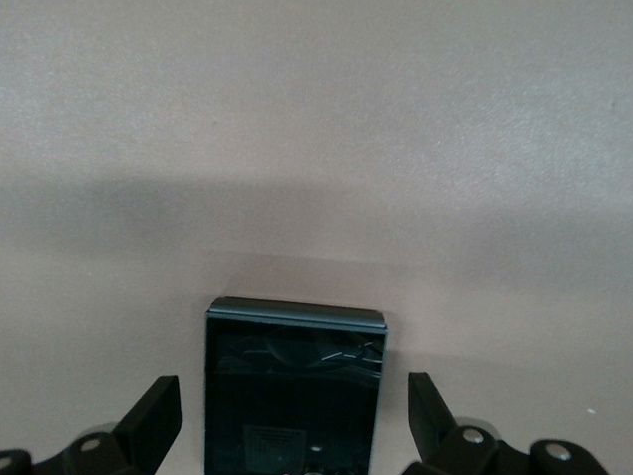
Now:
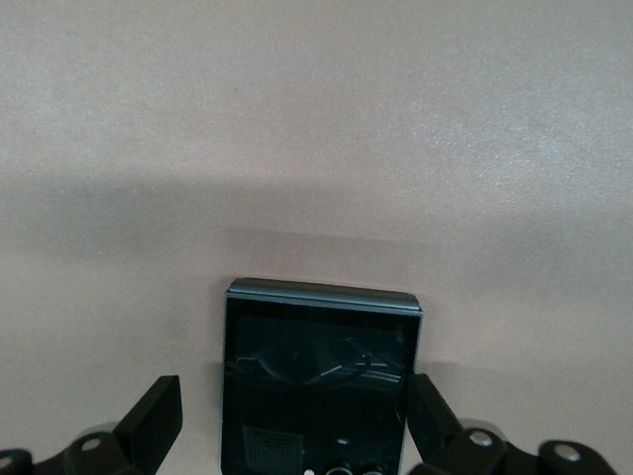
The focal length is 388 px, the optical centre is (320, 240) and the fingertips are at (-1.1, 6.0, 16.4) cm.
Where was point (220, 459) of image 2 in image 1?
[203, 465]
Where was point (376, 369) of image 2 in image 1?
[350, 374]
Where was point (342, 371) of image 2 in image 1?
[317, 380]
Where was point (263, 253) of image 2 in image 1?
[242, 275]
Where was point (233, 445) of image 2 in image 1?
[216, 451]
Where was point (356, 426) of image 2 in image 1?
[328, 434]
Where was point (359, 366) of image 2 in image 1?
[332, 375]
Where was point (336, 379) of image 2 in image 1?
[314, 384]
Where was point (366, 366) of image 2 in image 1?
[339, 375]
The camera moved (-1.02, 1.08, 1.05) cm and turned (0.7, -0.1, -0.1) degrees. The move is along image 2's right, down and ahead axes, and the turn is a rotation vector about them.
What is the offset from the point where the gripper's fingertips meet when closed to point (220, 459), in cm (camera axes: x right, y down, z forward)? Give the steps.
Match in image 1: (203, 465)
Lens distortion: small
Corrected for the turn = (203, 465) rotated by (-0.7, 0.1, 0.1) degrees = (202, 471)
Parallax in x = 202 − 220 = -18 px
Pixels from centre = 202 − 320 = -118 px
Depth = (focal length × move right − pixels from centre × move ahead) / parallax = (388 × (-1.02) − (-118) × 1.05) / (-18) = (-395.76 − (-123.9)) / (-18) = -271.86 / (-18) = 15.1 cm
Right of the camera = (x − centre x) × depth / focal length = (220 − 320) × 15.1 / 388 = -3.9 cm
Down from the camera = (y − centre y) × depth / focal length = (459 − 240) × 15.1 / 388 = 8.5 cm
From the fingertips = (right, down, depth) − fingertips = (-3.9, 8.5, 15.1) − (-1.1, 6.0, 16.4) = (-2.8, 2.5, -1.3) cm
Is that point where the fingertips would close? no
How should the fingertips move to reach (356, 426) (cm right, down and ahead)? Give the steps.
Match in image 1: (328, 434)
Lens distortion: small
Corrected for the turn = (328, 434) rotated by (-0.7, 0.1, 0.1) degrees = (328, 440)
Parallax in x = 328 − 356 = -28 px
Pixels from centre = 328 − 320 = 8 px
Depth = (focal length × move right − pixels from centre × move ahead) / parallax = (388 × (-1.02) − 8 × 1.05) / (-28) = (-395.76 − 8.4) / (-28) = -404.16 / (-28) = 14.4 cm
Right of the camera = (x − centre x) × depth / focal length = (356 − 320) × 14.4 / 388 = 1.3 cm
Down from the camera = (y − centre y) × depth / focal length = (426 − 240) × 14.4 / 388 = 6.9 cm
From the fingertips = (right, down, depth) − fingertips = (1.3, 6.9, 14.4) − (-1.1, 6.0, 16.4) = (2.4, 0.9, -2.0) cm
Is that point where the fingertips would close? maybe
